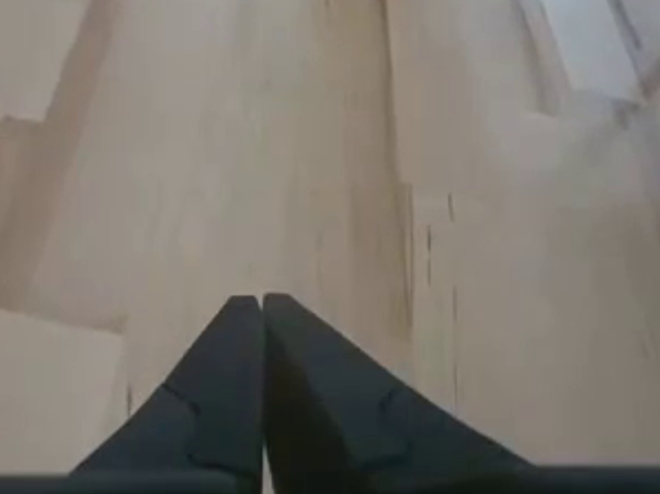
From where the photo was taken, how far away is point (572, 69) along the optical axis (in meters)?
0.38

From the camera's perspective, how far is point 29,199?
0.23 m

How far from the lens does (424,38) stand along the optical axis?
0.36 m

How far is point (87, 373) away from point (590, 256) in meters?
0.20

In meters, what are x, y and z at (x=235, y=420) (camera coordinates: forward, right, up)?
(0.067, -0.009, -0.016)

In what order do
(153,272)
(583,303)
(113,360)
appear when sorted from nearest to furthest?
(113,360), (153,272), (583,303)

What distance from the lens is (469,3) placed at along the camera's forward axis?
15.38 inches

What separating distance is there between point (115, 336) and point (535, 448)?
13.3cm

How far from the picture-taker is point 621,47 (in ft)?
1.34

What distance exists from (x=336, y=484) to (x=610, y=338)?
229 millimetres

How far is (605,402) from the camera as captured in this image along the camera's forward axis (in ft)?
0.85

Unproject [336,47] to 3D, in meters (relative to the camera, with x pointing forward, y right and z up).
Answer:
(0.331, 0.002, 0.092)

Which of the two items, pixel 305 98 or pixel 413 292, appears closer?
pixel 413 292

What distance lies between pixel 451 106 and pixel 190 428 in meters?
0.28

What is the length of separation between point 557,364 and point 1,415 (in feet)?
0.59

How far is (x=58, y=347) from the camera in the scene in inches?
7.92

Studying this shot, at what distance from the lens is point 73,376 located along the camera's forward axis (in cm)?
19.8

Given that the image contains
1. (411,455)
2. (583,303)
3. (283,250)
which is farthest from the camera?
(583,303)

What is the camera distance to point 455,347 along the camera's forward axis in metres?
0.25

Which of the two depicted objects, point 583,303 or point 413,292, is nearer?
point 413,292

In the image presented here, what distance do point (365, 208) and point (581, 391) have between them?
9.4cm

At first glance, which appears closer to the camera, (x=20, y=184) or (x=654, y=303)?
(x=20, y=184)

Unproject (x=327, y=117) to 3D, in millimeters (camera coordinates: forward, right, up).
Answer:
(299, -2, 53)
